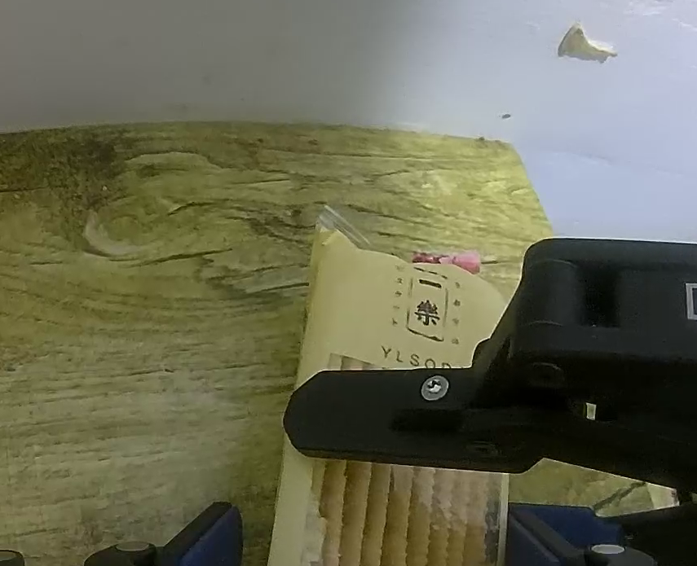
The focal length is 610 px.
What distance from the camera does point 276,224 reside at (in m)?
0.205

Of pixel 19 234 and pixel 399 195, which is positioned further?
pixel 399 195

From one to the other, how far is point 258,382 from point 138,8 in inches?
4.87

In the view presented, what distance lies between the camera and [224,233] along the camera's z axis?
0.196 meters

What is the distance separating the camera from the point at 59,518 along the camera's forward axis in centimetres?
13.7

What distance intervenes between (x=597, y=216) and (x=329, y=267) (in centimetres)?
25.5

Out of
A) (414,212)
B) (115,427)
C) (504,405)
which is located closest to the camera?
(504,405)

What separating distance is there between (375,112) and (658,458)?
184 mm

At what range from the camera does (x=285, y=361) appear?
181 millimetres

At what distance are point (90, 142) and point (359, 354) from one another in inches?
4.89

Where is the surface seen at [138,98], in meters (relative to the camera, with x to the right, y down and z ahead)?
(-0.074, -0.067, 0.203)

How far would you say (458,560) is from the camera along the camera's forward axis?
131 millimetres

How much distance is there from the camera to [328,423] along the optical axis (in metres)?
0.131

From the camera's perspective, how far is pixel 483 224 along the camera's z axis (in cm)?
24.2

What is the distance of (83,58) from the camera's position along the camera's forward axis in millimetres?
182

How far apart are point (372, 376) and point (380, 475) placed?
0.079 feet

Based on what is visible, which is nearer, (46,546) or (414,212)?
(46,546)

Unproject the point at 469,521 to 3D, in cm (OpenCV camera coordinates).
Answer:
(2.8, 5.6, 13.4)

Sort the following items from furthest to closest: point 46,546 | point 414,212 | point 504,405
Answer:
point 414,212 → point 46,546 → point 504,405

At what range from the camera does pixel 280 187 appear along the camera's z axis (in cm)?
21.3

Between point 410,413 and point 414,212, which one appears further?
point 414,212

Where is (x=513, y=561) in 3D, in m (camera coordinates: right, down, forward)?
(0.035, 0.058, 0.117)

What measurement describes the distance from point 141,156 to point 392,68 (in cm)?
9.8
